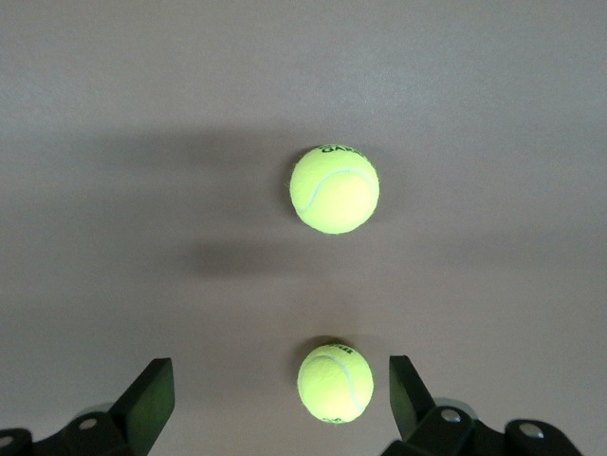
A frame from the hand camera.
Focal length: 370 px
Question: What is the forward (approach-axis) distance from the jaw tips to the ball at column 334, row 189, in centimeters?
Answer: 10.0

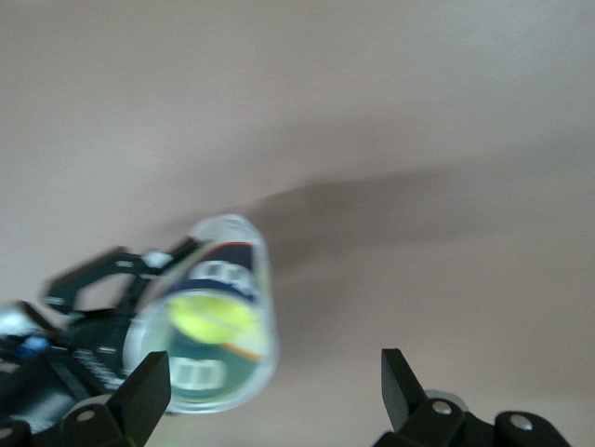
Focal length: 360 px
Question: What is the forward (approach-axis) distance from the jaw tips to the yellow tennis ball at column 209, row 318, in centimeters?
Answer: 7.3

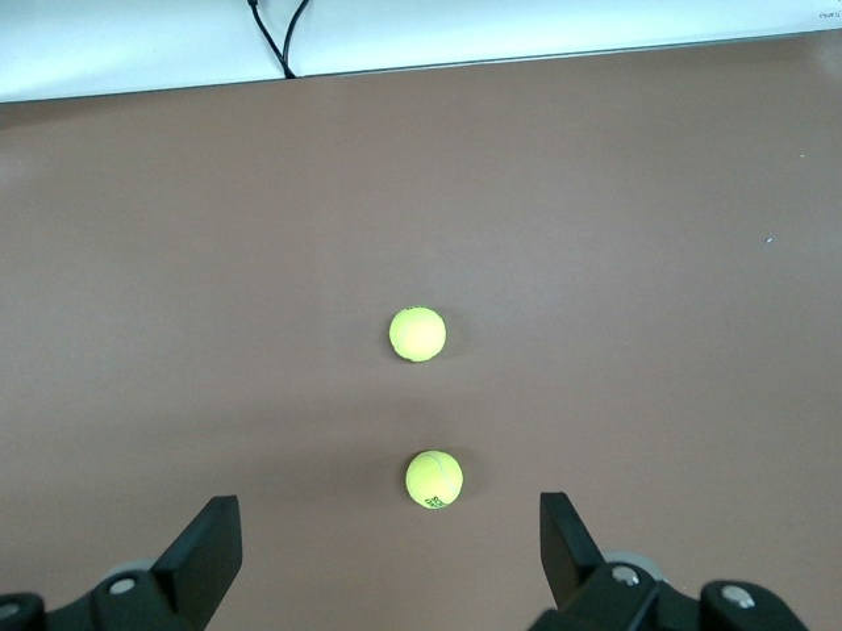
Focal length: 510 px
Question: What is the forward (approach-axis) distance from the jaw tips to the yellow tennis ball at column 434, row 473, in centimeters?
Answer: 40.8

